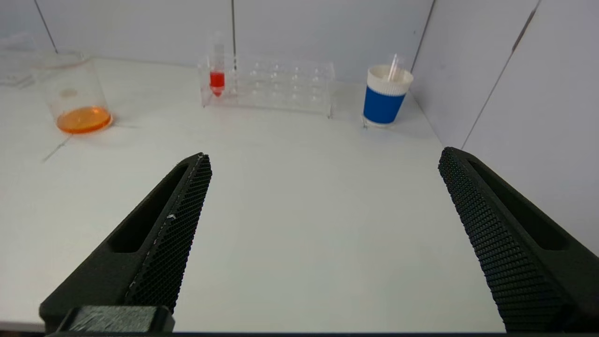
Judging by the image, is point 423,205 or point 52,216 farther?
point 423,205

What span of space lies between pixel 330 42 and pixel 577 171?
502 mm

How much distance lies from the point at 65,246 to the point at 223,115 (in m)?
0.306

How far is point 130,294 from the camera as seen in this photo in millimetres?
68

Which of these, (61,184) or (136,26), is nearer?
(61,184)

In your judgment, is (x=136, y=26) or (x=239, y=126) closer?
(x=239, y=126)

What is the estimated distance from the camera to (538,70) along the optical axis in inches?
13.15

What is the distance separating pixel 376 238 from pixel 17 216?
0.408 metres

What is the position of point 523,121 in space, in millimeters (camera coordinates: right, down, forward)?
(257, -59, 350)

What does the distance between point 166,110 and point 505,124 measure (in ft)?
1.704

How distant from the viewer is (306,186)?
1.372 feet

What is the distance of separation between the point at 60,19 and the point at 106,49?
93 millimetres

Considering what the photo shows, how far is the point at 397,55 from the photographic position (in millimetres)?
667

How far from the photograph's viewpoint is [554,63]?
31.6 cm

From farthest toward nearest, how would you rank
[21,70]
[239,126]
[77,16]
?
1. [77,16]
2. [21,70]
3. [239,126]

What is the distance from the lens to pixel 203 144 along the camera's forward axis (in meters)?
0.468

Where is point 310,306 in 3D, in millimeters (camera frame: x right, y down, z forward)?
(9, 128, 291)

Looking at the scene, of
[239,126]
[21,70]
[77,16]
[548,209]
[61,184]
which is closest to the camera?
[548,209]

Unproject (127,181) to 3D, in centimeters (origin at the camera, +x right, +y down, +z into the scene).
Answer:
(-22.7, 1.2, 39.4)

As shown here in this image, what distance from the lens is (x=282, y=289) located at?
11.86 inches

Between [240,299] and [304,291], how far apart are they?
0.204ft

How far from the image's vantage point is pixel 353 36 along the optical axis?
64.2 centimetres

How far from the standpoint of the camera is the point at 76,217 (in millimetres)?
343
